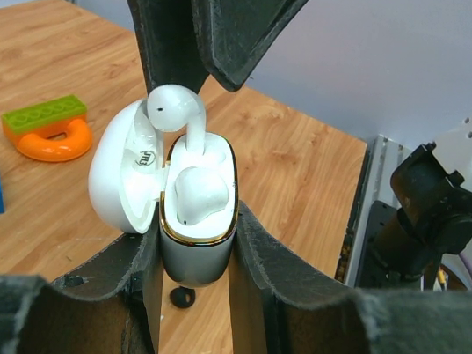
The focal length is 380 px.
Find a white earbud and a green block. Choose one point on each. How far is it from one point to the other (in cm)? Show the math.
White earbud: pixel (176, 110), depth ≈ 11.2 cm
Green block: pixel (36, 115), depth ≈ 45.5 cm
Difference in the image plane ≈ 19.7 cm
Depth difference = 45.5 - 11.2 = 34.3 cm
Distance = sqrt(difference in the image plane^2 + depth difference^2) = sqrt(19.7^2 + 34.3^2) = 39.6 cm
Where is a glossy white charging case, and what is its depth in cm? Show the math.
Pixel: (129, 179)
Opposite edges: (93, 157), (235, 228)
Span in pixels = sqrt((235 - 93)^2 + (228 - 157)^2) = 159 px
True span ≈ 4.3 cm
Depth = focal length * true span / span in pixels = 380 * 4.3 / 159 = 10.3 cm
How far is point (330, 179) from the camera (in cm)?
56.3
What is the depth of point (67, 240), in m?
0.372
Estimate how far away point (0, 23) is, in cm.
65.9
